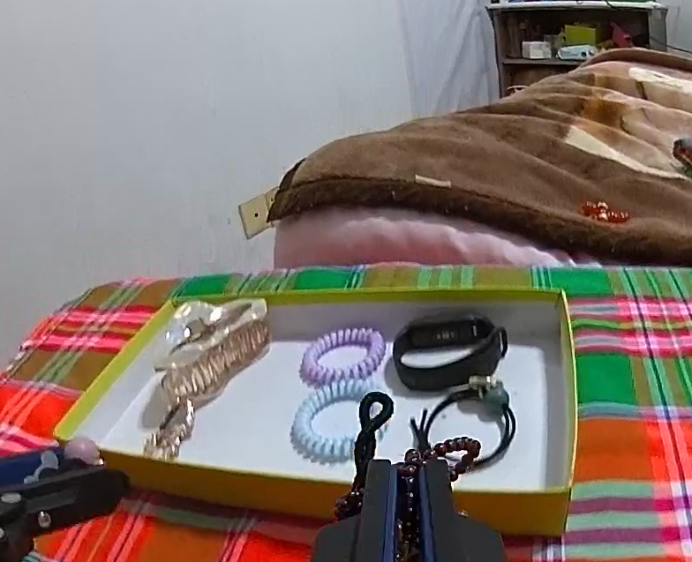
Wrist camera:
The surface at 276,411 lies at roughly 12.1 in from the camera.
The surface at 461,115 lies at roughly 28.9 in from the camera.
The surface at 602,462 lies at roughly 8.8 in from the camera.
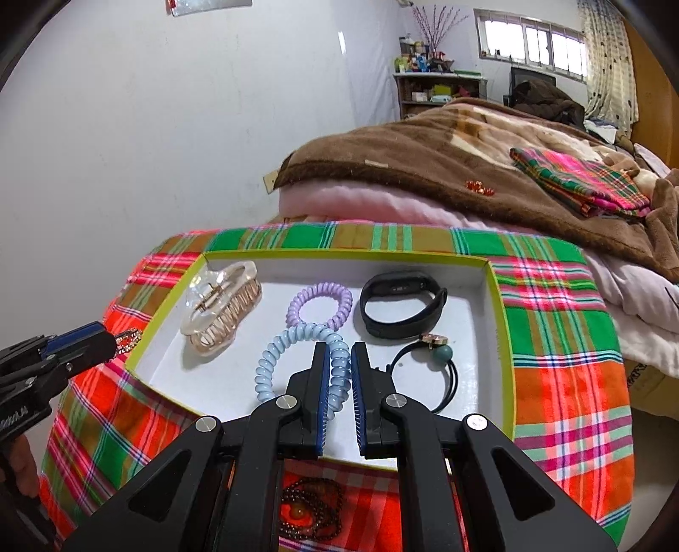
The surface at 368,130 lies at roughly 19.5 in from the camera.
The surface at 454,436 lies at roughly 2.5 in from the camera.
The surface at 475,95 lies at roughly 54.7 in from the camera.
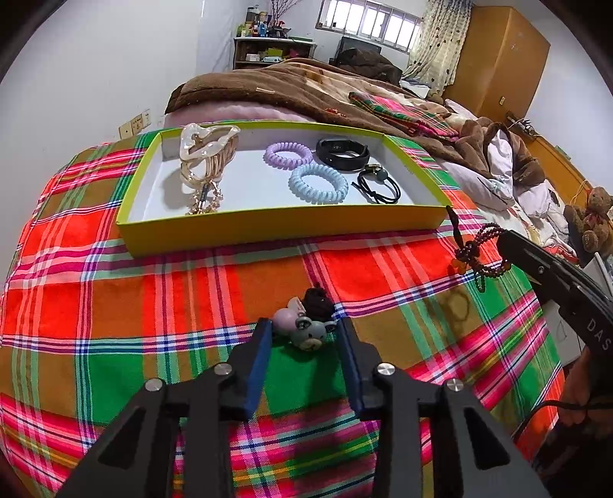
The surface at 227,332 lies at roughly 4.9 in from the camera.
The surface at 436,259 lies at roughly 7.3 in from the camera.
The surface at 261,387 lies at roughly 3.2 in from the camera.
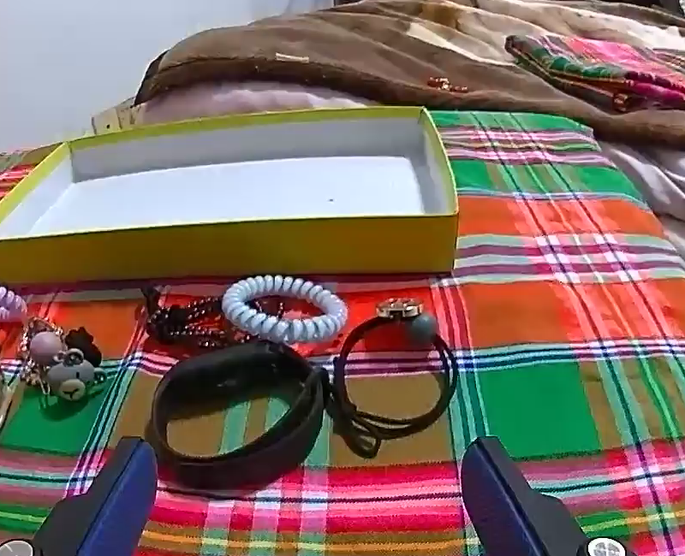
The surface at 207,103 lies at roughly 22.8 in from the camera.
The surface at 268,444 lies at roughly 6.6 in from the camera.
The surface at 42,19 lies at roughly 37.9 in from the camera.
